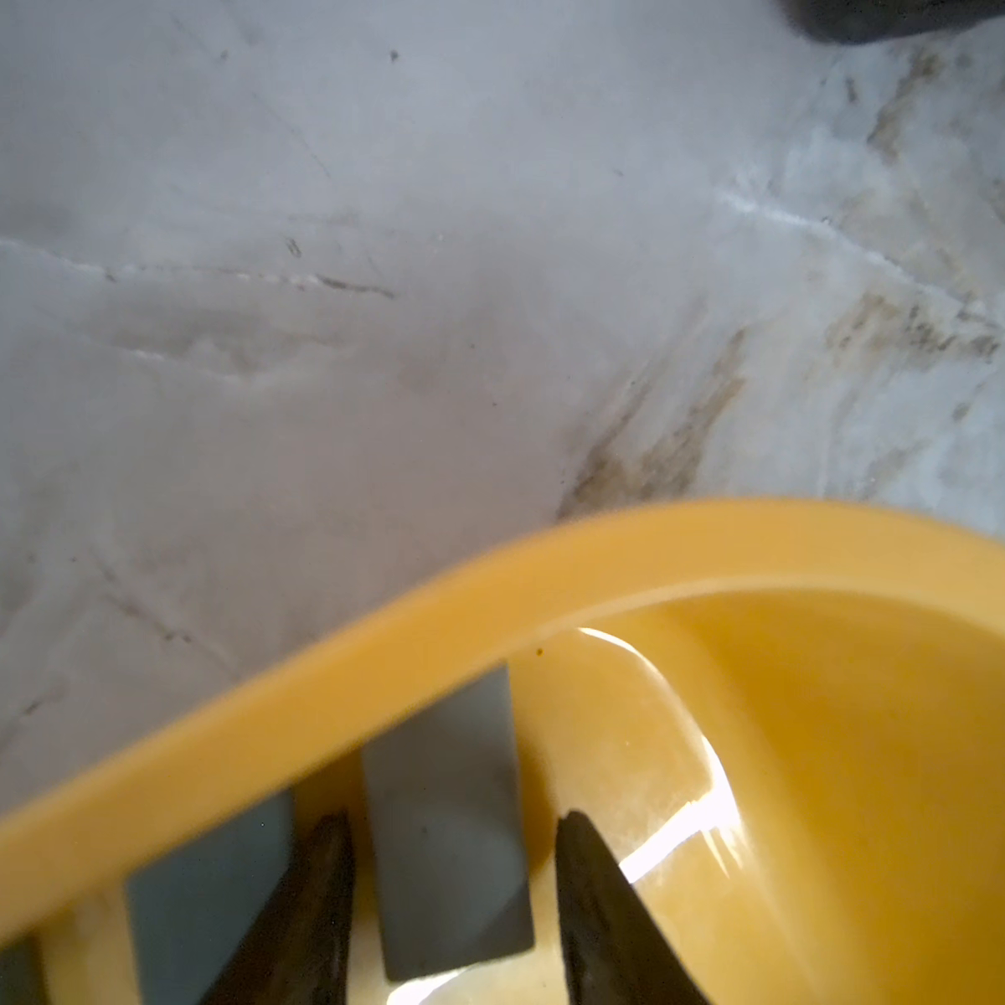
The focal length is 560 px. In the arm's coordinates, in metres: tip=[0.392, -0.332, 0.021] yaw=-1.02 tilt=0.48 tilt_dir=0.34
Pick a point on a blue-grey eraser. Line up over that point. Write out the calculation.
Blue-grey eraser: pixel (202, 877)
Spot straight below the gripper: (457, 842)
Error right in the picture ~ -0.039 m
Error up in the picture ~ 0.000 m
Picture right, in the arm's axes = (cos(yaw), sin(yaw)) = (cos(-1.02), sin(-1.02)) = (0.523, -0.852)
Picture up, in the arm's axes = (-sin(yaw), cos(yaw)) = (0.852, 0.523)
Move = error right * picture right + error up * picture up = -0.039 * (0.523, -0.852) + 0.000 * (0.852, 0.523) = (-0.020, 0.033) m
Goal = tip + move = (0.392, -0.332) + (-0.020, 0.033) = (0.372, -0.299) m
Length of the move = sqrt((-0.020)**2 + 0.033**2) = 0.039 m
Lined up before the move (within 0.02 m)? 0.039 >= 0.02, so no
